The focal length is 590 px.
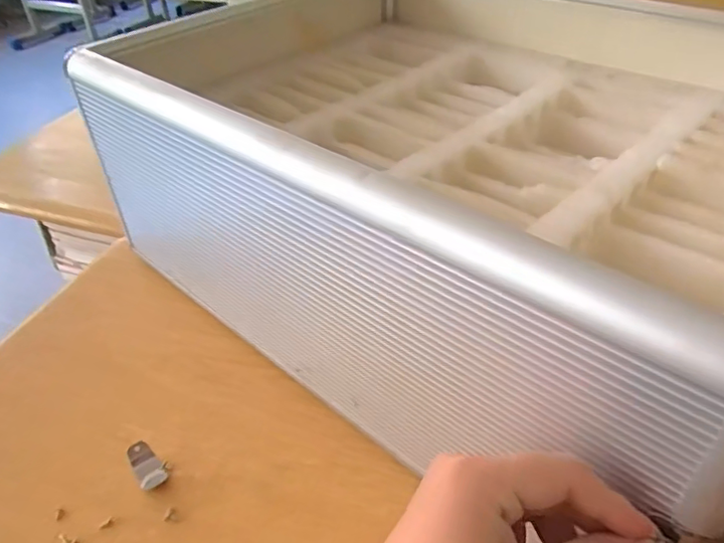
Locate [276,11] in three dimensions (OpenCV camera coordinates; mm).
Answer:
(-84, -253, 572)

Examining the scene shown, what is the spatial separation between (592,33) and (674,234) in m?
0.374

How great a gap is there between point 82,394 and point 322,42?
0.418 meters

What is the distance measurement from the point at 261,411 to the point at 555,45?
1.670 feet

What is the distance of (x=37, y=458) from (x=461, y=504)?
0.310m

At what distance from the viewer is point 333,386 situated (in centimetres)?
38.7

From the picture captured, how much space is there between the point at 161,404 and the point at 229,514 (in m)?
0.104

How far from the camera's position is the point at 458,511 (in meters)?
0.214

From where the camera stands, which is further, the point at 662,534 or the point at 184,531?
the point at 184,531

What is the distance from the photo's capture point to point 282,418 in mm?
409

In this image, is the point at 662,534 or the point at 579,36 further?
the point at 579,36

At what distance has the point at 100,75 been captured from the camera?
42.3cm

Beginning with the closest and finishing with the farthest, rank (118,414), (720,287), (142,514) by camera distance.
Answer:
(720,287) < (142,514) < (118,414)

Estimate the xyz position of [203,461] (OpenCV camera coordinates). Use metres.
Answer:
(-0.103, 0.124, 0.384)

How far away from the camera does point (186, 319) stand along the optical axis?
490 millimetres

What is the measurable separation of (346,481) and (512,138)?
0.289 meters

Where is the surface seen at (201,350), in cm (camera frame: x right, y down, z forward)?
(-12.5, 6.2, 46.0)

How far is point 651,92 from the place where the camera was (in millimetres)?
497

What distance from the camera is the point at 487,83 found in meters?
0.575

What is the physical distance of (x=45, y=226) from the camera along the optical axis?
2.473 ft

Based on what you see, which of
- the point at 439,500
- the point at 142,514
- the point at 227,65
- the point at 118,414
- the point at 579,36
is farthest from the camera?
the point at 579,36

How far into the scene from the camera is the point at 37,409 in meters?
0.422

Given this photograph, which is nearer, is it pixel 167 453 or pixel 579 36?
pixel 167 453
